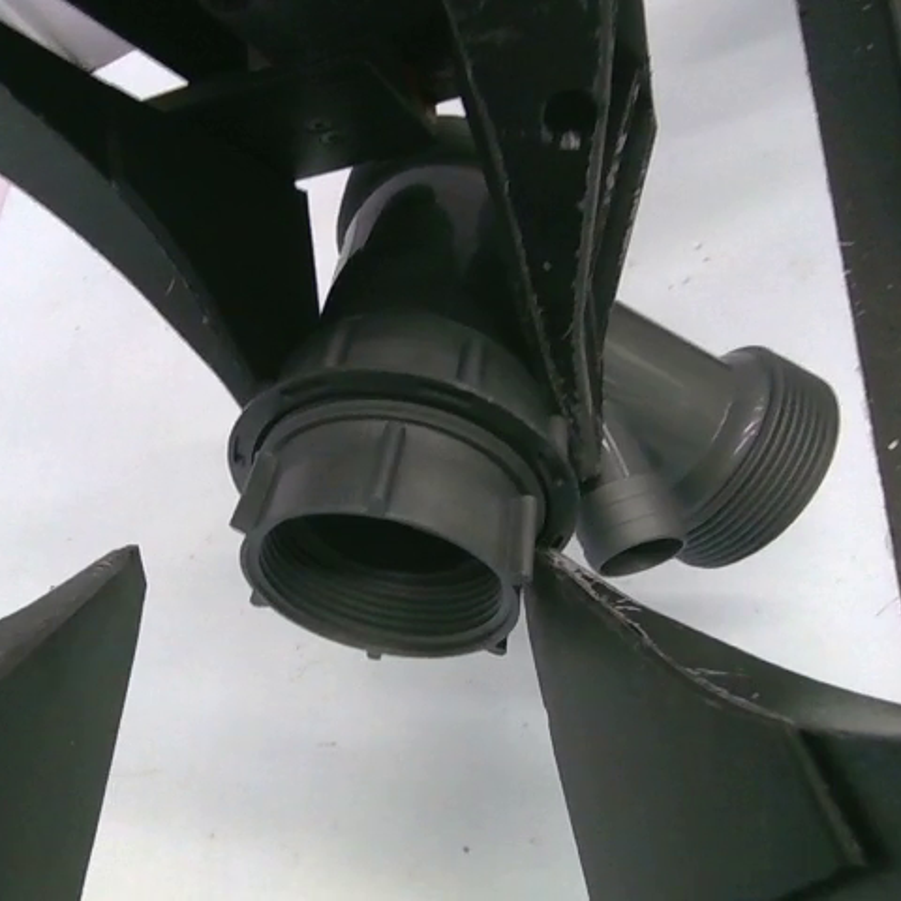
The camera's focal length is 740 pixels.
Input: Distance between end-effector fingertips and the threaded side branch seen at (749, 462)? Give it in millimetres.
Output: 93 mm
